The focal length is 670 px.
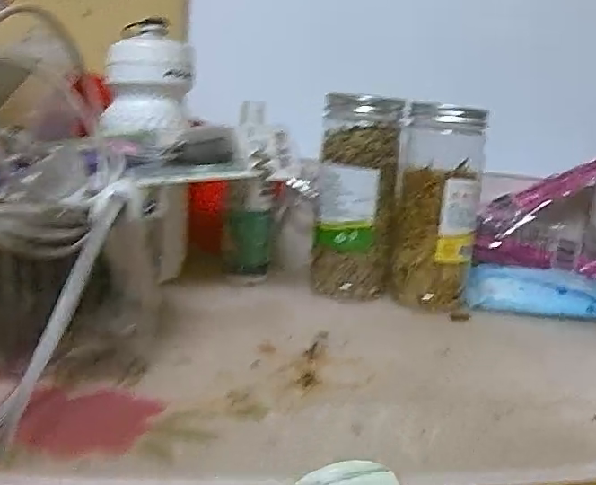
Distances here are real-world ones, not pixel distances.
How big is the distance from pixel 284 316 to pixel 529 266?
22.4cm

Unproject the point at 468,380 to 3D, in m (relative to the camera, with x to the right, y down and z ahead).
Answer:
(0.095, 0.075, 0.359)

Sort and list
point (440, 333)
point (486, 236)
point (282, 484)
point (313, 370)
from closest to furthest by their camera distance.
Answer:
point (282, 484) → point (313, 370) → point (440, 333) → point (486, 236)

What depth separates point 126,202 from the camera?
0.31m

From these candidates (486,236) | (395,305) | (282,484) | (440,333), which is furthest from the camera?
(486,236)

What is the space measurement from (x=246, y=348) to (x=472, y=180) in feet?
0.66

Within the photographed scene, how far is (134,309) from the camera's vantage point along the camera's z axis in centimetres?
36.9

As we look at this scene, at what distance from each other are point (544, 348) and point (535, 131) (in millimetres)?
313

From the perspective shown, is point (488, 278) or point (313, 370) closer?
point (313, 370)

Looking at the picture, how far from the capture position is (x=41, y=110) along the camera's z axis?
1.543 ft

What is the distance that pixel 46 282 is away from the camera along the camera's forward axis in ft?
1.07

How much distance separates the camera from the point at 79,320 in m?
0.34

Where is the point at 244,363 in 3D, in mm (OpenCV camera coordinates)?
(-30, 66, 364)

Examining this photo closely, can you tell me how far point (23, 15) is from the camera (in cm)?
53.9

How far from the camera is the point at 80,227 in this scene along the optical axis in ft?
1.06

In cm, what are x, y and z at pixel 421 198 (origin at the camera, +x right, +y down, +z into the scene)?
(8.5, -3.1, 46.3)

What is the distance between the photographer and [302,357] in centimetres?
37.7

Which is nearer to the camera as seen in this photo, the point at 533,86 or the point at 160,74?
the point at 160,74

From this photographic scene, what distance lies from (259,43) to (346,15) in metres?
0.09

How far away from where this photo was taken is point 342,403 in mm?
323

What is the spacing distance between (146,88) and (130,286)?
0.573 ft

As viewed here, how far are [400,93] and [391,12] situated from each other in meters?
0.08

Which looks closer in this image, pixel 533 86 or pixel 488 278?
pixel 488 278
